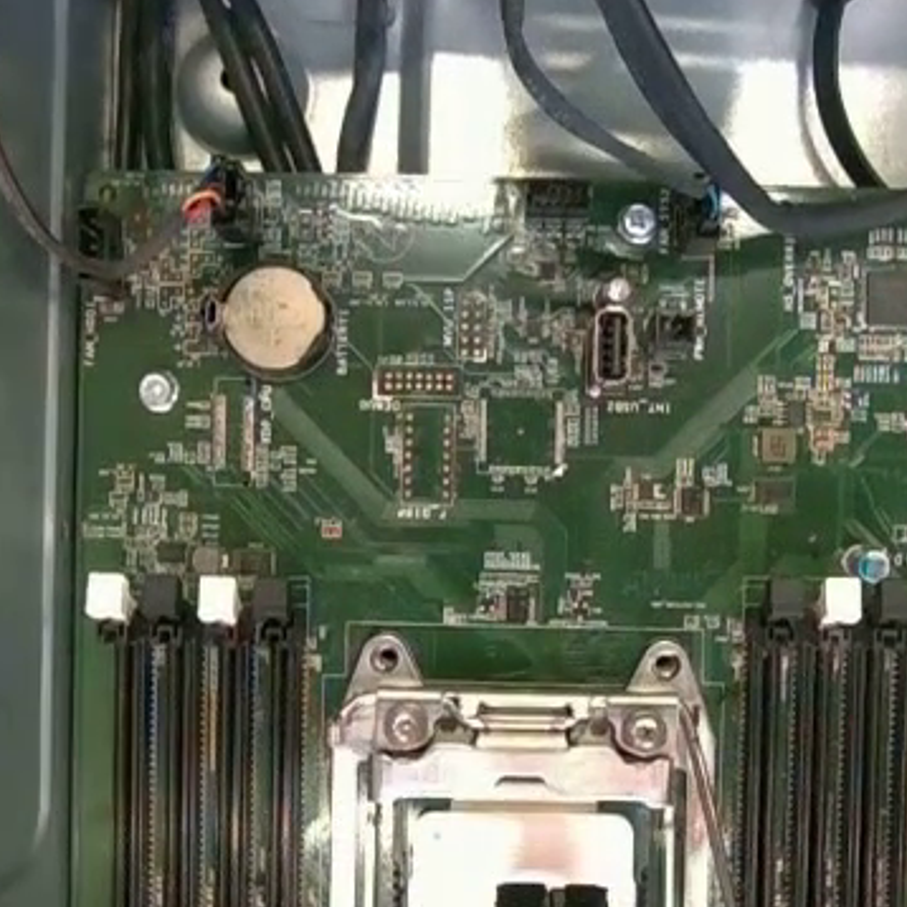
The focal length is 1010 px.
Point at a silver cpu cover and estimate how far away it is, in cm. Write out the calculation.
Position in the image: (467, 791)
Edges: (331, 819), (706, 825)
Size in pixels = √((706 - 331)² + (825 - 819)²) = 375 px
Physical size ≈ 7.4 cm
Distance from the camera = focal length · physical size / size in pixels = 1010 · 7.4 / 375 = 19.9 cm
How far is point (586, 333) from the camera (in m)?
0.200
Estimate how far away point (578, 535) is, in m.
0.200
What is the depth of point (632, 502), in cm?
20.1
